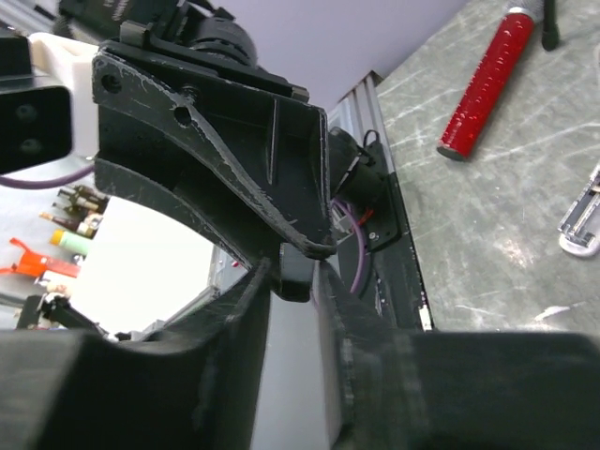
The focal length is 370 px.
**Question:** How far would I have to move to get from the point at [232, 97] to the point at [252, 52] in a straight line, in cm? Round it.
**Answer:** 10 centimeters

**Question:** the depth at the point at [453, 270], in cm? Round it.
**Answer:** 41 centimeters

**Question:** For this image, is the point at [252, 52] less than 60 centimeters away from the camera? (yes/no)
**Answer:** Yes

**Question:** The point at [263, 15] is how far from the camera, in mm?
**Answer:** 639 millimeters

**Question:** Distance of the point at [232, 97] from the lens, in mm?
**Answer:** 165 millimeters

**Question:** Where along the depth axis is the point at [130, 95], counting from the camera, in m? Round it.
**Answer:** 0.15 meters

